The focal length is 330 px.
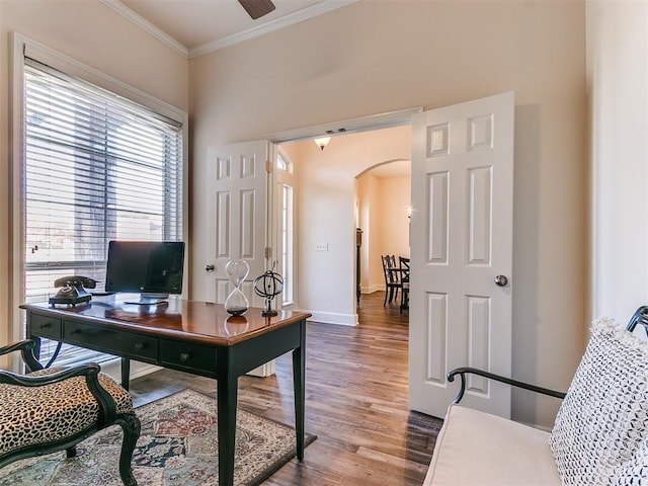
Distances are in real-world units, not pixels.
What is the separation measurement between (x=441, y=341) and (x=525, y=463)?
1163 millimetres

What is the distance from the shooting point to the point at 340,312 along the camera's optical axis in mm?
4988

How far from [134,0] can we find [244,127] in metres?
1.26

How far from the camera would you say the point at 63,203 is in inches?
94.7

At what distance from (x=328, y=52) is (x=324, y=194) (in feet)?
8.57

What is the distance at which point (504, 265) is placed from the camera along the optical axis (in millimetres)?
2033

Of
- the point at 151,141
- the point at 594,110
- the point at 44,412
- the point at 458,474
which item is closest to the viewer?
the point at 458,474

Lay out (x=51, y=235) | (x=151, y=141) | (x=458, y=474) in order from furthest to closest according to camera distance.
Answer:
(x=151, y=141)
(x=51, y=235)
(x=458, y=474)

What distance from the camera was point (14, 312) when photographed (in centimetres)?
214

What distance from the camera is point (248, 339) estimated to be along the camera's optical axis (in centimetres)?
141

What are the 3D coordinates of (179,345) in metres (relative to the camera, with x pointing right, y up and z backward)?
(-0.63, -0.45, -1.44)

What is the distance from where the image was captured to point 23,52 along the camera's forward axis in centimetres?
215

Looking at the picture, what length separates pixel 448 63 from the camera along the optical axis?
2318mm

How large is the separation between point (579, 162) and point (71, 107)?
348 centimetres

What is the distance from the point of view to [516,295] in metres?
2.13

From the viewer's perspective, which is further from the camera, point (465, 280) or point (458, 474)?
point (465, 280)

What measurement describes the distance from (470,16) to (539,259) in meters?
1.70

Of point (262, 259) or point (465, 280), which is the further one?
point (262, 259)

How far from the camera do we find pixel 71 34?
8.04ft

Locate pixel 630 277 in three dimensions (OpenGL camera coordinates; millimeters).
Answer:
(1297, -148, -1395)

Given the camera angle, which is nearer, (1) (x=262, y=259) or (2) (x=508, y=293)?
(2) (x=508, y=293)

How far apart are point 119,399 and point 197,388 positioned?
4.31ft

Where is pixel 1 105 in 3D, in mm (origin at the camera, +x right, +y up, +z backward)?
(-2035, 866, -2078)
